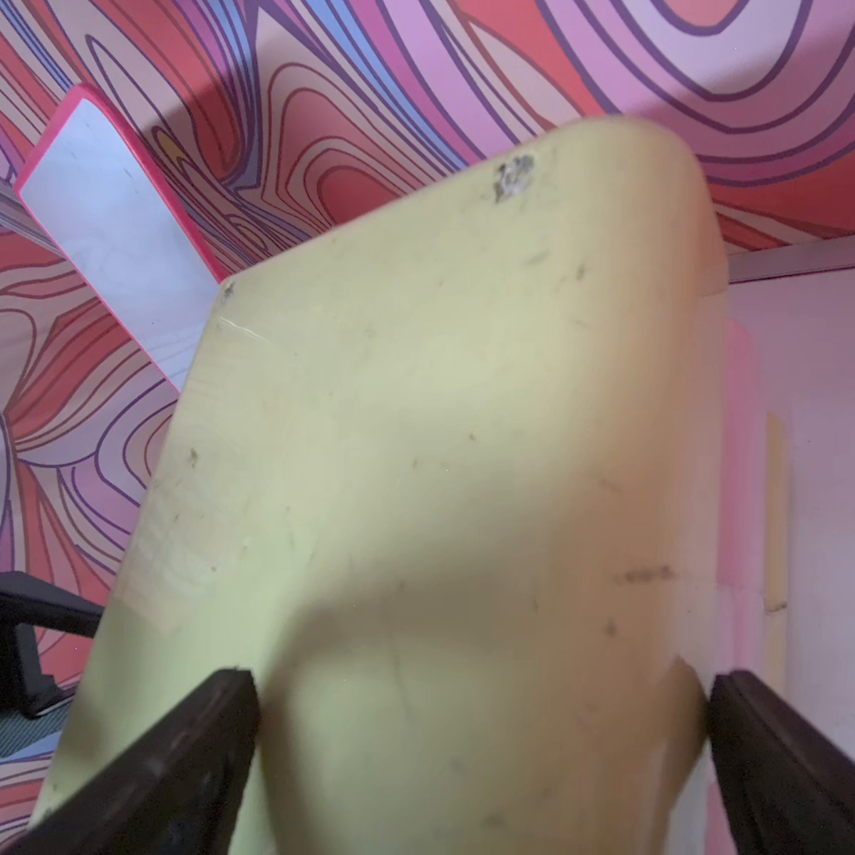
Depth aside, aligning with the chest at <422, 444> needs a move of 2cm left and 4cm up.
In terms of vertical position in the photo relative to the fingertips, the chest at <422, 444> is further up.
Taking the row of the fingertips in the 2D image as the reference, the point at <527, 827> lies below it.
